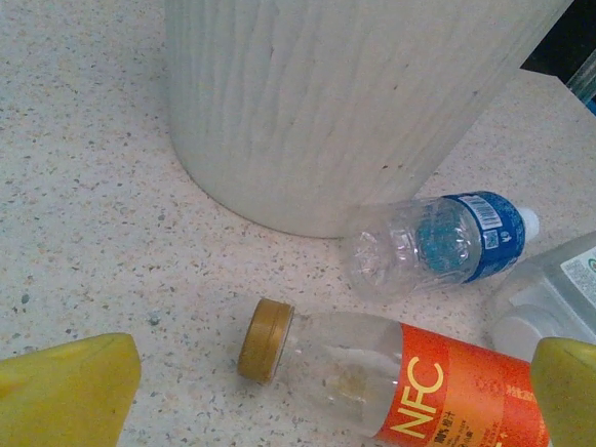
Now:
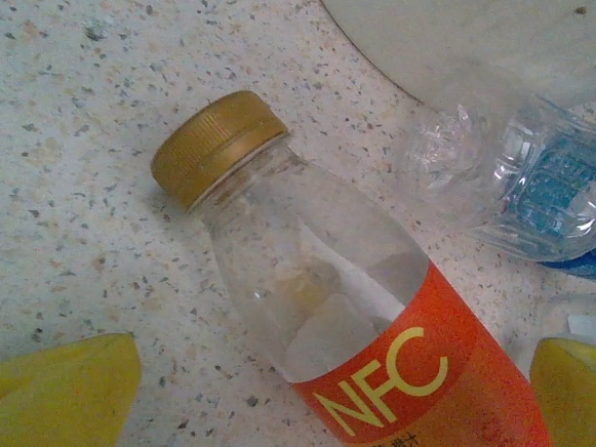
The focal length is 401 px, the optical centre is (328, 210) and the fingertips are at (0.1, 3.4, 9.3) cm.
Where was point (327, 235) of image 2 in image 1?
[341, 347]
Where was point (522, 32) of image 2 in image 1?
[367, 185]
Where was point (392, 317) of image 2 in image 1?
[400, 363]
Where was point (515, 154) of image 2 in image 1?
[403, 243]
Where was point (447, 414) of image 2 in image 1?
[456, 389]
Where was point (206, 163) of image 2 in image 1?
[268, 347]
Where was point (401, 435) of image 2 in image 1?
[444, 416]
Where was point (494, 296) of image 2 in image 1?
[457, 318]
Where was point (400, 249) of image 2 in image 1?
[383, 328]
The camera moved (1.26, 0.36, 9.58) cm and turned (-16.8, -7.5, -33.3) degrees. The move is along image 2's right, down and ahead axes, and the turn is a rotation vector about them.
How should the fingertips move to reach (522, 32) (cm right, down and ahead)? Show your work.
Match in image 1: (367, 185)
Lens distortion: small
Without the rotation = (367, 185) rotated by (16.8, 7.5, 33.3) degrees = (465, 110)
Disparity in y = 110 - 32 = 78 px
Pixels from centre = 110 - 210 = -100 px
Depth = (focal length * move down - pixels from centre * move ahead) / disparity = (401 * 0.36 - (-100) * 9.58) / 78 = (144.36 - (-958)) / 78 = 1102.36 / 78 = 14.1 cm
Right of the camera ≈ 6.9 cm
Down from the camera ≈ -6.4 cm
From the fingertips = (right, down, depth) - fingertips = (6.9, -6.4, 14.1) - (0.1, 3.4, 9.3) = (6.8, -9.8, 4.8) cm
Between the fingers? no
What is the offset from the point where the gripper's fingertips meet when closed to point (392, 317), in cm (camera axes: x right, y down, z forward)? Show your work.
Match in image 1: (400, 363)
Lens distortion: small
Without the rotation = (400, 363) rotated by (16.8, 7.5, 33.3) degrees = (386, 274)
Disparity in y = 274 - 317 = -43 px
Pixels from centre = 274 - 210 = 64 px
Depth = (focal length * move down - pixels from centre * move ahead) / disparity = (401 * 0.36 - 64 * 9.58) / (-43) = (144.36 - 613.12) / (-43) = -468.76 / (-43) = 10.9 cm
Right of the camera = (x - centre x) * depth / focal length = (392 - 328) * 10.9 / 401 = 1.7 cm
Down from the camera = (y - centre y) * depth / focal length = (317 - 210) * 10.9 / 401 = 2.9 cm
From the fingertips = (right, down, depth) - fingertips = (1.7, 2.9, 10.9) - (0.1, 3.4, 9.3) = (1.6, -0.5, 1.6) cm
Between the fingers? no
